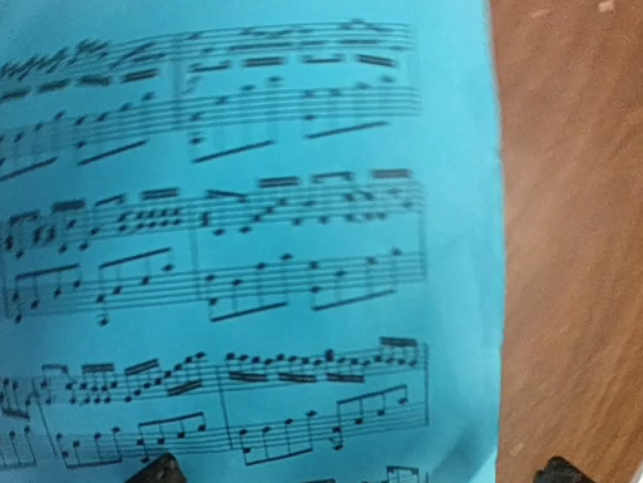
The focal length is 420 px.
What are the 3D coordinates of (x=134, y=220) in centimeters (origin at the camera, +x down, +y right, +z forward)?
(-0.5, -4.3, 9.1)

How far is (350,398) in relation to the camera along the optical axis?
0.100 metres

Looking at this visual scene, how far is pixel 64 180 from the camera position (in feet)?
0.291

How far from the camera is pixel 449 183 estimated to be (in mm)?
102

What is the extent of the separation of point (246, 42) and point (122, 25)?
0.033 m

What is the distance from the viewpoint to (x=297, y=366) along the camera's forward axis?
0.098 meters

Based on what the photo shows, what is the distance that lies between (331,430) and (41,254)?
0.278ft

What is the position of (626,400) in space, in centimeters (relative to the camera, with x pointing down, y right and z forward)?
(5.6, 10.9, 11.6)

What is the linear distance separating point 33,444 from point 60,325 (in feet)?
0.121

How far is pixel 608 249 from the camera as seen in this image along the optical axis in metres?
0.112

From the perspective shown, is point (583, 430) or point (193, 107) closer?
point (193, 107)

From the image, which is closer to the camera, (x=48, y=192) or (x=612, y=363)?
(x=48, y=192)

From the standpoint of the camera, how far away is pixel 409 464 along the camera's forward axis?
103mm

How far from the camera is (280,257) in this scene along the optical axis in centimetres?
9.7

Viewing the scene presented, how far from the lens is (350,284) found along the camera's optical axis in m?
0.099

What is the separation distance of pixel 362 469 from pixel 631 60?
0.161 m
